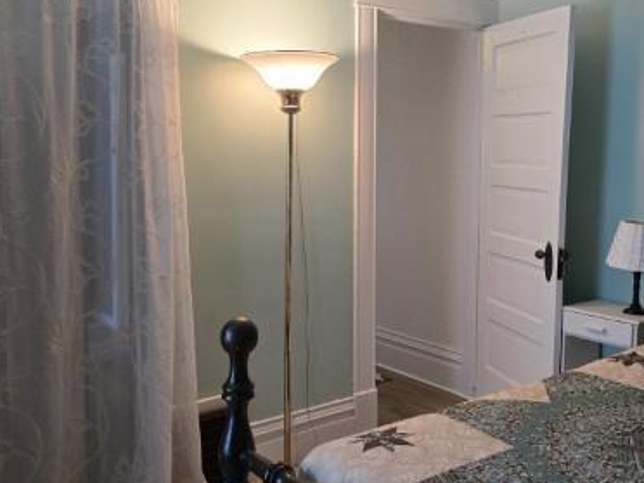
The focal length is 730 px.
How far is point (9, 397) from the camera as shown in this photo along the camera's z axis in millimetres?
2426

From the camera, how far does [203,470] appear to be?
2949mm

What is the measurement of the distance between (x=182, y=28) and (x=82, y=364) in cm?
125

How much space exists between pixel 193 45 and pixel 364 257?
120 centimetres

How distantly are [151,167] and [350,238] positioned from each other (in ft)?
3.44

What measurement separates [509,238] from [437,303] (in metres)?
0.83

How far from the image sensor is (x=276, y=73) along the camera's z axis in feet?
8.74

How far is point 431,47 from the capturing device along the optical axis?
13.3 ft

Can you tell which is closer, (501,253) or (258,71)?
(258,71)

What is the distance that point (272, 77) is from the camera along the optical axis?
2680mm

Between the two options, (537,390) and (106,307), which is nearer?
(537,390)

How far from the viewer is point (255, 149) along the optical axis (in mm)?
2980

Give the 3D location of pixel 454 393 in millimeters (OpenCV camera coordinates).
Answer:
(744, 849, 4047)

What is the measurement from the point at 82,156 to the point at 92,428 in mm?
934

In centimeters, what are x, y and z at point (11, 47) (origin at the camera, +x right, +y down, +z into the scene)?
(-94, -60, 231)

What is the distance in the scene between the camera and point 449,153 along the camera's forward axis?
399cm

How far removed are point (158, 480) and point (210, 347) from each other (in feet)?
1.75

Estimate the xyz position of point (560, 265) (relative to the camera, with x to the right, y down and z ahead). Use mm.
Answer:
(1049, 107, 3123)

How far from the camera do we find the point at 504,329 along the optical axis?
141 inches

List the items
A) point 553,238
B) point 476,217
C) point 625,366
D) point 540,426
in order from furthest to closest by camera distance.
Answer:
point 476,217 > point 553,238 > point 625,366 > point 540,426

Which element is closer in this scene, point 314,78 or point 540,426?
point 540,426

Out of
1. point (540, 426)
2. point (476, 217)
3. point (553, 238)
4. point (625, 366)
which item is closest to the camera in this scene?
point (540, 426)

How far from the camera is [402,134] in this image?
428 centimetres
